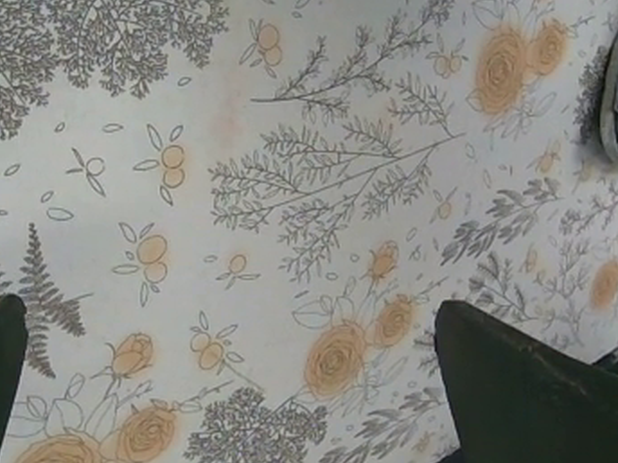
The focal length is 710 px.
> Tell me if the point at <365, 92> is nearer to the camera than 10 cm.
No.
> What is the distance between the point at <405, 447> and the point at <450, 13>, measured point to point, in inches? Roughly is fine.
Around 10 in.
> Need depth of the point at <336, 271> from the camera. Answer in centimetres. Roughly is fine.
Around 34 cm.
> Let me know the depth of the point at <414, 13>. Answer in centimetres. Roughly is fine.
Around 33 cm.
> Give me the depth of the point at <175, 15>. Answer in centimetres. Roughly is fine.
Around 25 cm.
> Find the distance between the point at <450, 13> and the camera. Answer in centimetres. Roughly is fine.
Around 34 cm.
